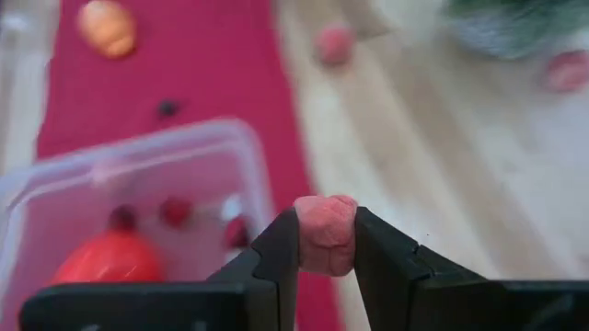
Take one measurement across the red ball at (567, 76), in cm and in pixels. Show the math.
Real span ~ 3.1 cm
Edge pixels: (567, 51), (567, 91)
Span in the image = 91 - 51 = 40 px
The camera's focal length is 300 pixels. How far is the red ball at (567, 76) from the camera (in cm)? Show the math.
Distance from the camera = focal length * real span / span in the image = 300 * 3.1 / 40 = 23.2 cm
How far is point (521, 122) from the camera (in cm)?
23.1
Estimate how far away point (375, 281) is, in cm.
7.8
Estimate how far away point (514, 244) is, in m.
0.197
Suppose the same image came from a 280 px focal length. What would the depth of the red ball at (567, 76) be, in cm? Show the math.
Distance from the camera = focal length * real span / span in the image = 280 * 3.1 / 40 = 21.7 cm
